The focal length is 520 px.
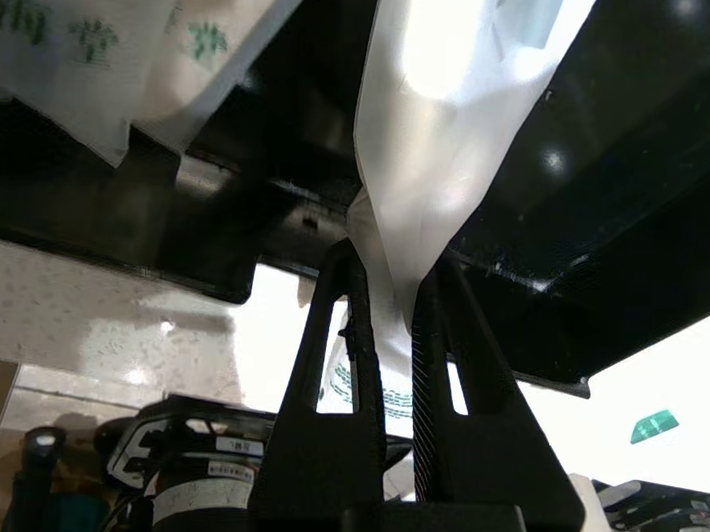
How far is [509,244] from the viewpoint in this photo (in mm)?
183

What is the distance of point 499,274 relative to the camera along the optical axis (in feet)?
0.63

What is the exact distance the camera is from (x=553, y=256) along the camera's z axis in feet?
0.61

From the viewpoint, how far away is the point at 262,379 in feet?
0.73

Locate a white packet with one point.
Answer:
[440,136]

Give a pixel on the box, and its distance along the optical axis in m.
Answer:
(641, 223), 0.174 m

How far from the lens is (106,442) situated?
1.63 meters

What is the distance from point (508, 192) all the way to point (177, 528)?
1.090 ft

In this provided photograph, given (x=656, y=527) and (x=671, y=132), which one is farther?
(x=656, y=527)

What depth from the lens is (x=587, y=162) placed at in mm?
160

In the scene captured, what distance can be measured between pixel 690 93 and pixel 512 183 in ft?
0.17

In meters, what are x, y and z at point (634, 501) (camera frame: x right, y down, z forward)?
(0.375, 0.316, 0.695)

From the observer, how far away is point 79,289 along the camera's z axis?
0.17 meters

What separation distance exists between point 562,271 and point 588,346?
0.03m

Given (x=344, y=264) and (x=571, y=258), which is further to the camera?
(x=571, y=258)

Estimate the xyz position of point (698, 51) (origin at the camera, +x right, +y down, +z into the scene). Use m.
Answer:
(0.088, -0.055, 0.136)

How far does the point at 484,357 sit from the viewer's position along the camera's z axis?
9.7 cm

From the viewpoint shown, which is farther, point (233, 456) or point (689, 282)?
point (233, 456)

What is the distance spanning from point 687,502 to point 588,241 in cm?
72.3
